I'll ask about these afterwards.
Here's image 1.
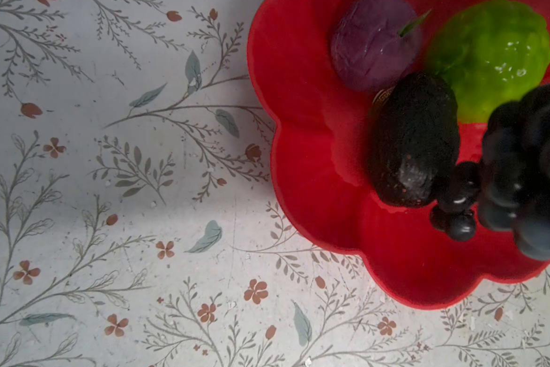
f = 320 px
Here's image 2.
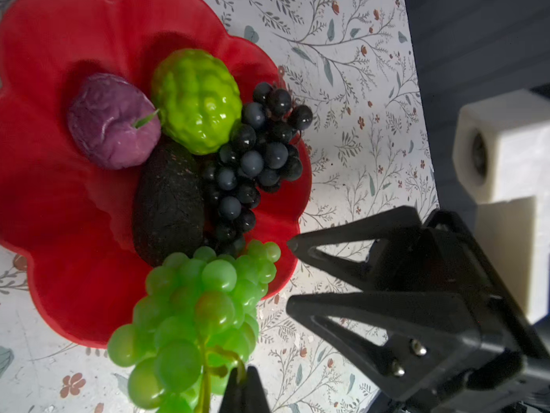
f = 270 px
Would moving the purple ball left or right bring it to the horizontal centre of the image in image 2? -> right
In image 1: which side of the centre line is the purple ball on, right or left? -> right
